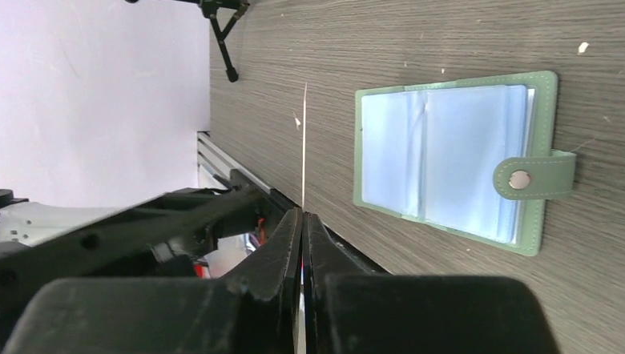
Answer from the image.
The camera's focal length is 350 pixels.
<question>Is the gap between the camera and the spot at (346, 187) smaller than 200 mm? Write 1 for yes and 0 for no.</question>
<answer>0</answer>
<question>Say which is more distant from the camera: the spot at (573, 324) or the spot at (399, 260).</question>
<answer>In terms of distance to the camera, between the spot at (573, 324) and the spot at (399, 260) the larger belongs to the spot at (399, 260).</answer>
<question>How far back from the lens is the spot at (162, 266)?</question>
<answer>From where the picture was taken, the spot at (162, 266) is about 196 mm away.</answer>
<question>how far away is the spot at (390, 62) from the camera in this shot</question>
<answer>The spot at (390, 62) appears at a camera distance of 277 mm.</answer>
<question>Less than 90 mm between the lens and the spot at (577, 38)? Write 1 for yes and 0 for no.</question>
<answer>0</answer>
